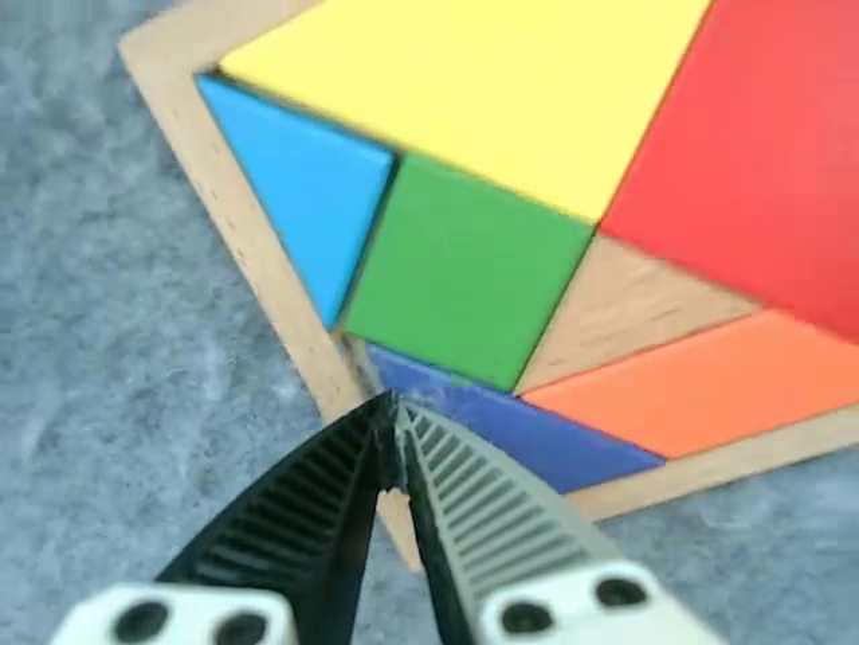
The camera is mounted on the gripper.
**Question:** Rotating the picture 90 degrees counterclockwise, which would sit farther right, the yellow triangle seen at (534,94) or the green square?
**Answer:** The green square.

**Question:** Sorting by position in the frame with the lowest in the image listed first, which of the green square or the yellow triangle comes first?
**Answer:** The green square.

